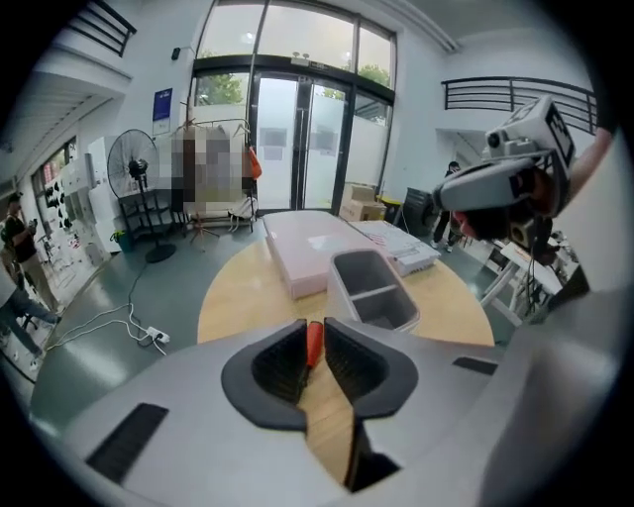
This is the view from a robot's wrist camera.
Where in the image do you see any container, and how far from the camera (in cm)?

(x=345, y=295), 16.1 centimeters

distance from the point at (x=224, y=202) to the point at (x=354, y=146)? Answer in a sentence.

The Euclidean distance from the point at (x=224, y=202) to the point at (x=354, y=146) measures 255.2 centimeters.

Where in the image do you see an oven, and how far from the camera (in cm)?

I can't find the oven in this picture.

